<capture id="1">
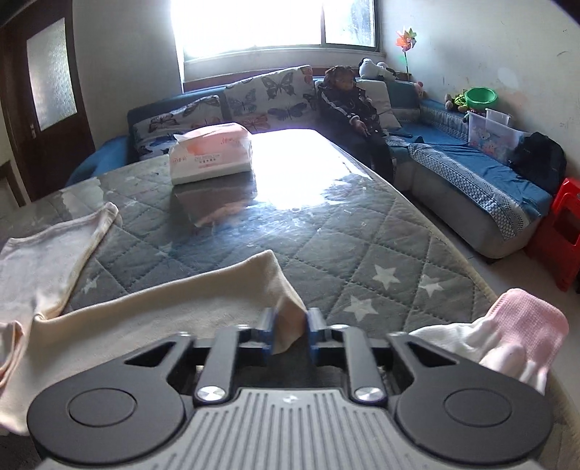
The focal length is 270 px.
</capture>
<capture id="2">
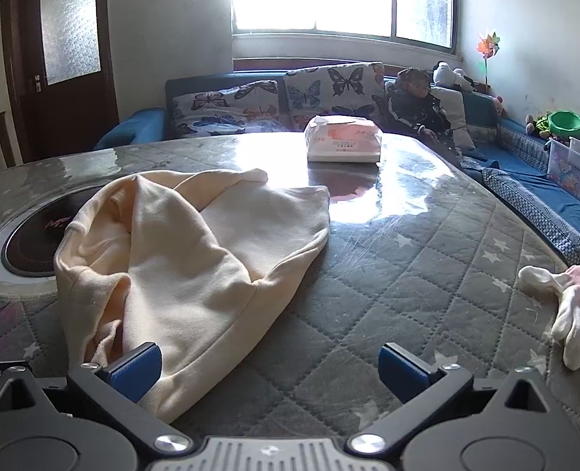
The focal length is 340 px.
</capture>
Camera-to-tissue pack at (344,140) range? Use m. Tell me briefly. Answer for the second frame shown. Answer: Approximately 0.512 m.
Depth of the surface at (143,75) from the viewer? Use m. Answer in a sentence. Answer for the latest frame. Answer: I'd estimate 1.785 m.
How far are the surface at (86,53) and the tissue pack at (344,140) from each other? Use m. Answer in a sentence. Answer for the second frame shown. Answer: I get 2.360 m.
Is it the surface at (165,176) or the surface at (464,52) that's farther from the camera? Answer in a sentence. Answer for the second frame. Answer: That's the surface at (464,52).
